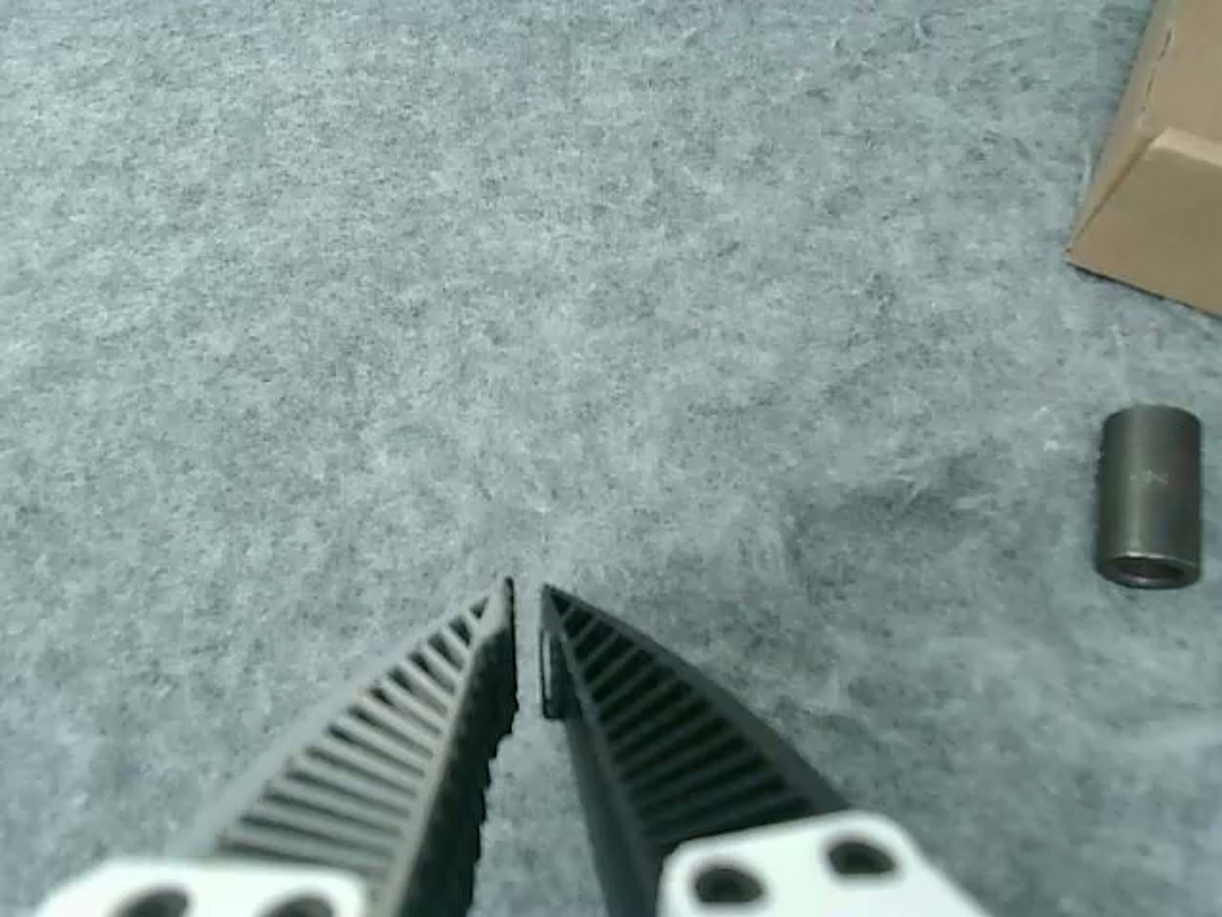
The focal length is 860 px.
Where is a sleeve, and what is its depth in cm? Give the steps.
Position in the image: (1150, 497)
Edges: (1148, 405), (1148, 589)
Size in pixels = 589 - 405 = 184 px
True size ≈ 3.6 cm
Depth = focal length × true size / size in pixels = 860 × 3.6 / 184 = 16.8 cm
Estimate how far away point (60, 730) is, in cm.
18.0
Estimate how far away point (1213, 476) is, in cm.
18.0
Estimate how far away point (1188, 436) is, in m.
0.17
